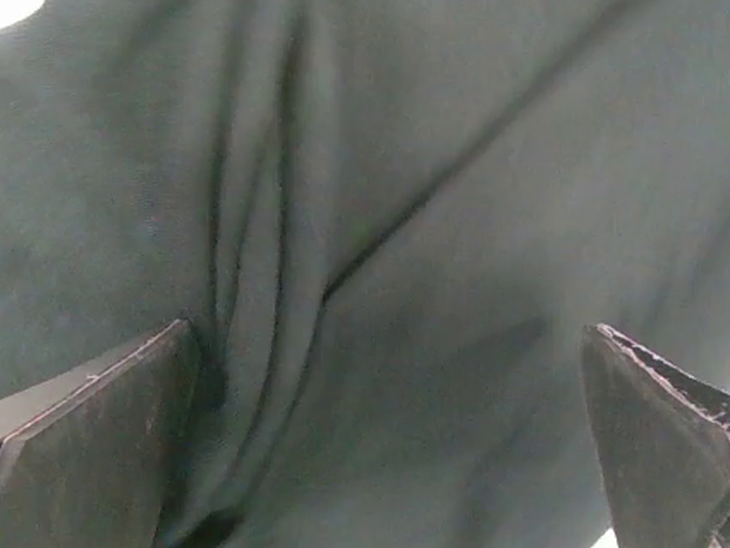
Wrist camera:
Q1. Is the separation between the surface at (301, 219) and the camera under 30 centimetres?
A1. Yep

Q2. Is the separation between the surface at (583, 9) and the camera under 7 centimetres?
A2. Nope

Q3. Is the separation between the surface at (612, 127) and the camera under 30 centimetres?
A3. Yep

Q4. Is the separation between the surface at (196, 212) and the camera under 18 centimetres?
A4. Yep

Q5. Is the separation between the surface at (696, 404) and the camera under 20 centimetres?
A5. Yep

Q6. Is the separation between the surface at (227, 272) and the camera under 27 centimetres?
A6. Yep

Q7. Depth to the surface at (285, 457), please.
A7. 15.7 centimetres

